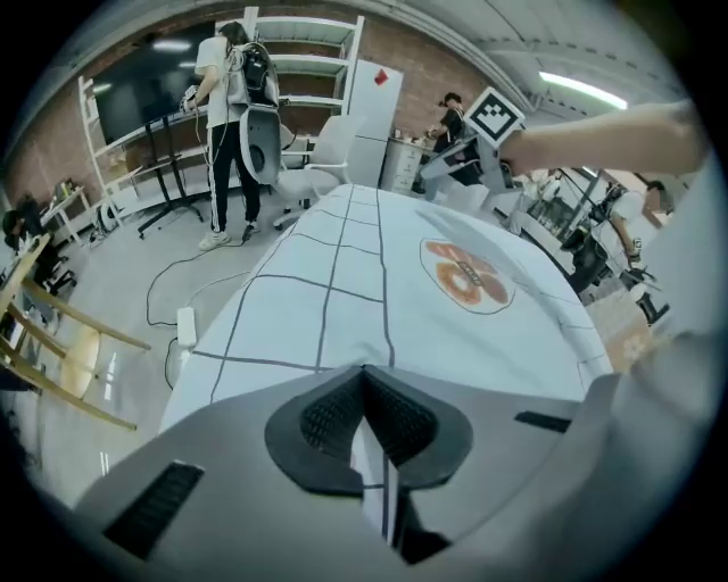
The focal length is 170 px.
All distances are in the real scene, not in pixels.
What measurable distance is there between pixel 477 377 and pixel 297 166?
1.726 metres

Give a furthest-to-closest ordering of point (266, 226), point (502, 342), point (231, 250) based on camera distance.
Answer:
point (266, 226)
point (231, 250)
point (502, 342)

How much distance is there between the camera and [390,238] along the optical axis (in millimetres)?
223

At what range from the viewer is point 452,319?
152 mm

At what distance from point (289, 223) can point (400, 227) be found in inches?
51.72

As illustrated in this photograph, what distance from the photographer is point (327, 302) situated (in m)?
0.138

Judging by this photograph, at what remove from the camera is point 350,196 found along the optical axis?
0.295 m

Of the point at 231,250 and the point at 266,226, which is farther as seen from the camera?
the point at 266,226

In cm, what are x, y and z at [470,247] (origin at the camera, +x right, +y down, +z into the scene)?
(18.6, -6.4, 25.7)

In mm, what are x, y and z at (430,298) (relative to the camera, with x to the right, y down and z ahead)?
(71, 14, 165)

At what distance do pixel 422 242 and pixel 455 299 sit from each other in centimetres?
9.8

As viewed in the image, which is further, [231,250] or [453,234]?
[231,250]

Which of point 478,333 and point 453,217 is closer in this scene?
point 478,333

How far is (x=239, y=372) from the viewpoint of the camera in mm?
96

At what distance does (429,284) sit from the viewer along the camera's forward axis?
0.178 metres

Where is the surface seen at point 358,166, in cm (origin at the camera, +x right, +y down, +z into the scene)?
(-1.6, -141.6, 180.9)

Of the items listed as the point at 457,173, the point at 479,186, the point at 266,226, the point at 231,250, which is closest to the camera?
the point at 457,173

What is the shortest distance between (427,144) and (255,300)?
335.4 cm

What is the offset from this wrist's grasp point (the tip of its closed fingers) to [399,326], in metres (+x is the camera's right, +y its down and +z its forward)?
(0.025, -0.019, 0.027)

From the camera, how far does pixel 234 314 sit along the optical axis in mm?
113

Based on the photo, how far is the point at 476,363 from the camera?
4.93 inches

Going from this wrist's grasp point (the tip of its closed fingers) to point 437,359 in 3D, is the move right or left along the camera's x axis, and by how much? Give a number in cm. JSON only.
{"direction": "right", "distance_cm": 5.3}

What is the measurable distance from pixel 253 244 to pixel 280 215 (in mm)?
454

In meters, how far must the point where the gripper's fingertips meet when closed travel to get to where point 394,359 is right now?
0.018

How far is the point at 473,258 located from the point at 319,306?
23.8cm

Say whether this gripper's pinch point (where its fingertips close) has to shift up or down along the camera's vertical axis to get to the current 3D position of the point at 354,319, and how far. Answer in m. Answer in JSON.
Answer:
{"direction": "up", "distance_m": 0.026}

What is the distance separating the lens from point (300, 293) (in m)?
0.138
